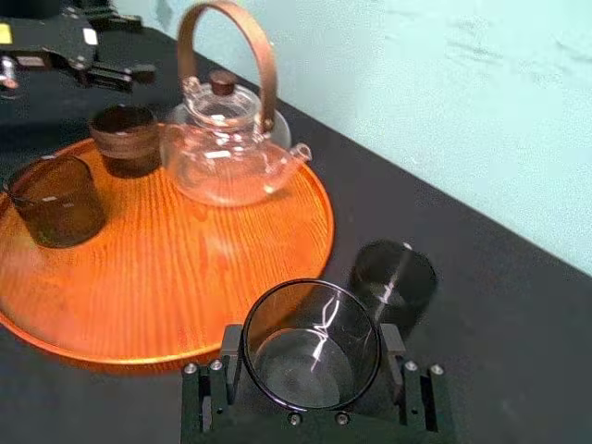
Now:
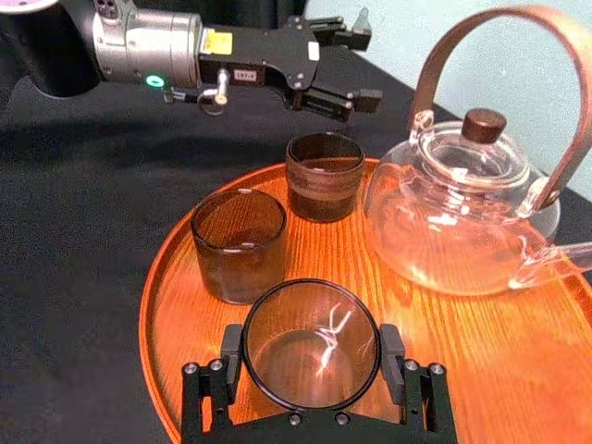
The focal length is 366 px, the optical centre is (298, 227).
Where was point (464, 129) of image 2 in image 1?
[212, 87]
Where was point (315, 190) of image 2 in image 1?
[120, 150]
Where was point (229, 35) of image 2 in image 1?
[6, 26]
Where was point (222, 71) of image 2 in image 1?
[5, 59]
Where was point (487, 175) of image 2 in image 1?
[232, 117]
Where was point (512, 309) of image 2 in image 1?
[277, 208]
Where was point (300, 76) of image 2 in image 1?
[80, 58]
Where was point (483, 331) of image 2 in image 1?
[256, 225]
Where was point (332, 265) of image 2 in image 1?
[146, 207]
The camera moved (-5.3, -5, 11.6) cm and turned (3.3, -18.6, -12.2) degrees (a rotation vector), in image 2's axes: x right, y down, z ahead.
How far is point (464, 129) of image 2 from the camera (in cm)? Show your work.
Same point in image 1: (212, 87)
Lens distortion: small
With the camera's turn undone = (212, 87) rotated by (-3.3, 18.6, 12.2) degrees = (360, 110)
Disparity in x = 360 − 464 = -104 px
Pixels from centre = 360 − 298 = 62 px
Depth = (focal length × move right − pixels from centre × move ahead) ÷ disparity = (366 × (-5.3) − 62 × 11.6) ÷ (-104) = (-1939.8 − 719.2) ÷ (-104) = -2659 ÷ (-104) = 25.6 cm
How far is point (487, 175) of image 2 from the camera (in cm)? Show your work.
Same point in image 1: (232, 117)
Lens distortion: small
With the camera's turn undone = (232, 117) rotated by (-3.3, 18.6, 12.2) degrees = (373, 141)
Disparity in x = 373 − 487 = -114 px
Pixels from centre = 373 − 298 = 75 px
Depth = (focal length × move right − pixels from centre × move ahead) ÷ disparity = (366 × (-5.3) − 75 × 11.6) ÷ (-114) = (-1939.8 − 870) ÷ (-114) = -2809.8 ÷ (-114) = 24.6 cm
